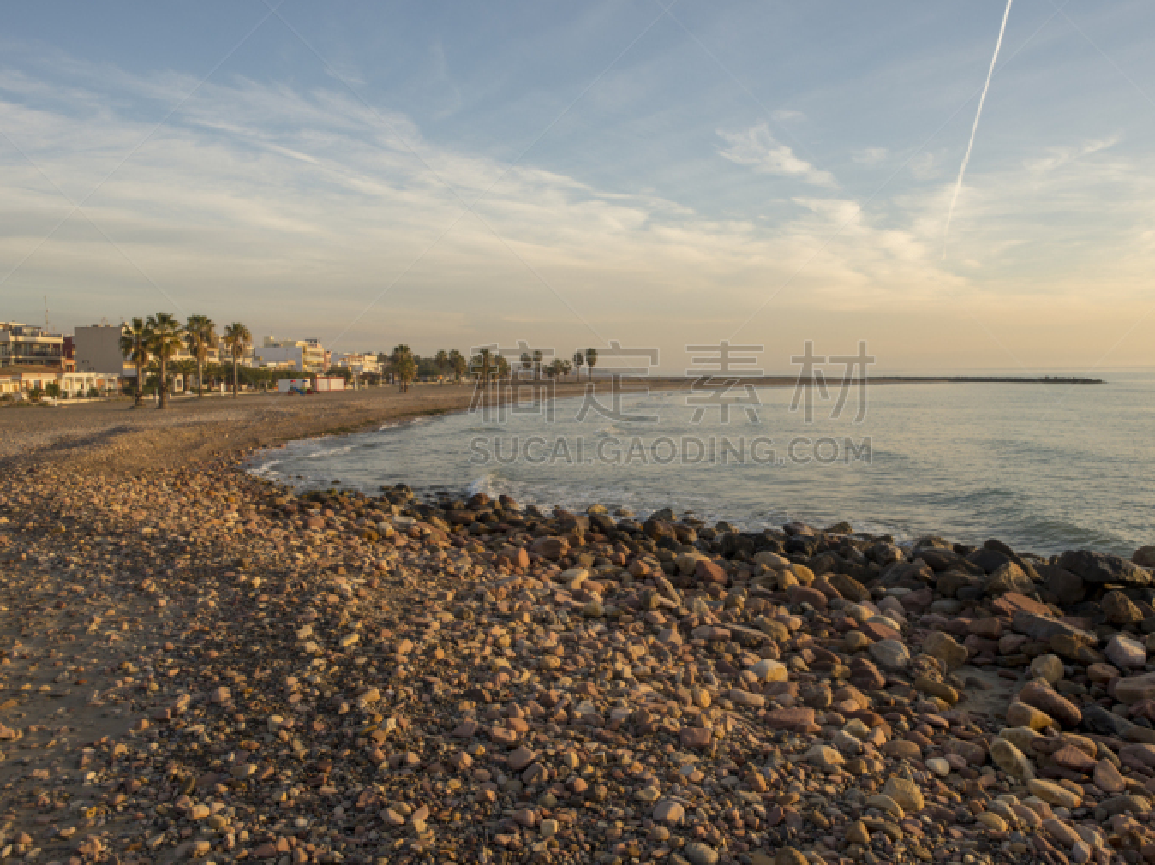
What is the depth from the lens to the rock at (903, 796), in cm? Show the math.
Opposite edges: (887, 779), (922, 808)
True span parallel to the image plane: about 32.6 cm
Span in the image = sqrt((922 - 887)^2 + (808 - 779)^2) = 45 px
Focal length: about 660 px
Depth = focal length * true span / span in the image = 660 * 32.6 / 45 = 478.1 cm
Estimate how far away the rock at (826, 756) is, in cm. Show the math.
Opposite edges: (806, 751), (844, 763)
True span parallel to the image plane: about 31.0 cm
Span in the image = sqrt((844 - 806)^2 + (763 - 751)^2) = 40 px
Depth = focal length * true span / span in the image = 660 * 31.0 / 40 = 511.5 cm
